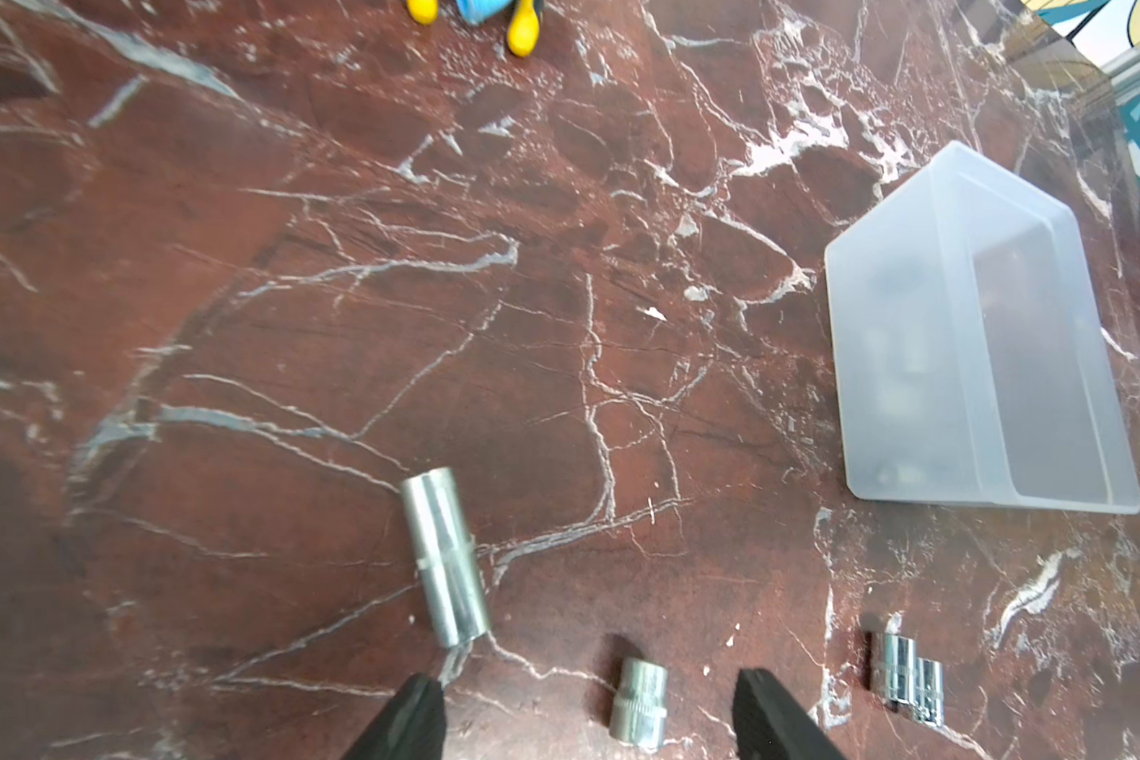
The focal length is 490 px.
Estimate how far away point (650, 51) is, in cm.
24.2
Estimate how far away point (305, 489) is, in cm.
14.3
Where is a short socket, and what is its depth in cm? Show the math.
Location: (638, 704)
Edges: (612, 700), (666, 707)
Span in pixels = sqrt((666 - 612)^2 + (707 - 700)^2) = 54 px
Real span: about 1.8 cm
Distance from the camera = focal length * real span / span in pixels = 490 * 1.8 / 54 = 16.3 cm
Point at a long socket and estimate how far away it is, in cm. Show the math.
Location: (443, 558)
Edges: (416, 565), (474, 552)
Span in pixels = sqrt((474 - 416)^2 + (565 - 552)^2) = 59 px
Real span: about 1.7 cm
Distance from the camera = focal length * real span / span in pixels = 490 * 1.7 / 59 = 14.1 cm
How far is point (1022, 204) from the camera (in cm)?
24.2
